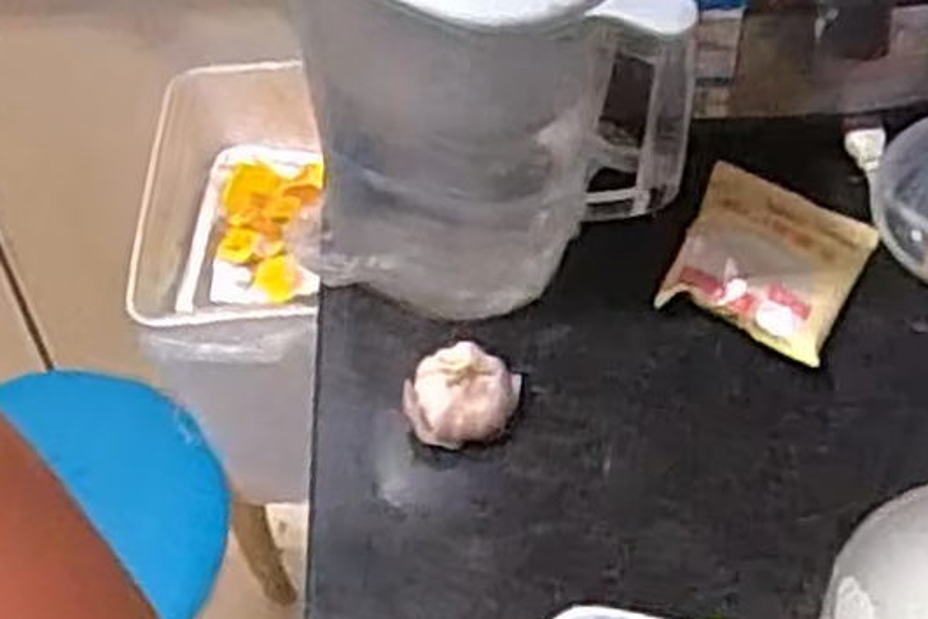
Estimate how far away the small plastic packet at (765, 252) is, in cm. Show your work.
Endpoints: (686, 229), (847, 301)
True size ≈ 10.7 cm
Size in the image = √((847 - 686)² + (301 - 229)²) = 176 px
Focal length ≈ 1310 px
Depth = focal length × true size / size in the image = 1310 × 10.7 / 176 = 79.6 cm
